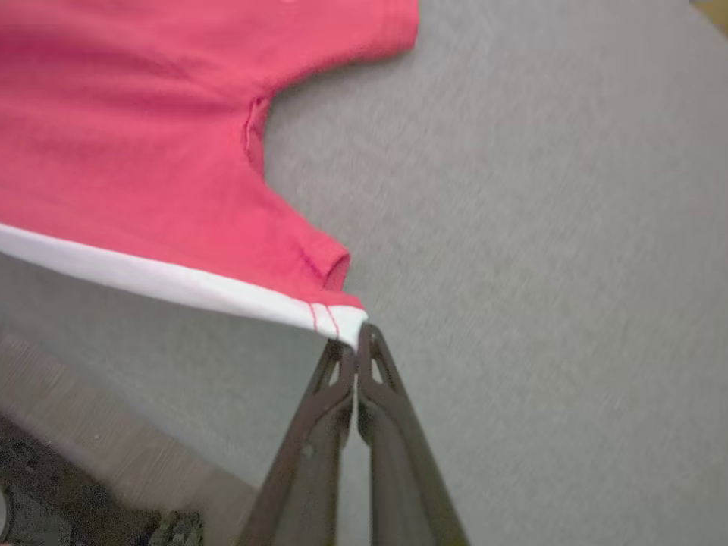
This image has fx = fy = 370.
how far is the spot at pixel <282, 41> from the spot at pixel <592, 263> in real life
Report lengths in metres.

0.247 meters

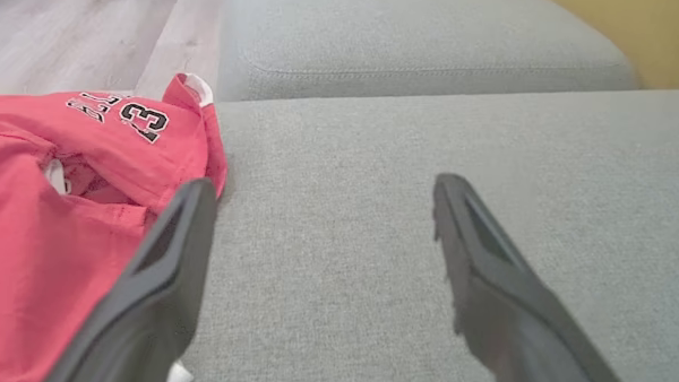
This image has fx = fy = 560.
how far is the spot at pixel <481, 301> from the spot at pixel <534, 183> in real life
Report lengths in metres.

0.331 meters

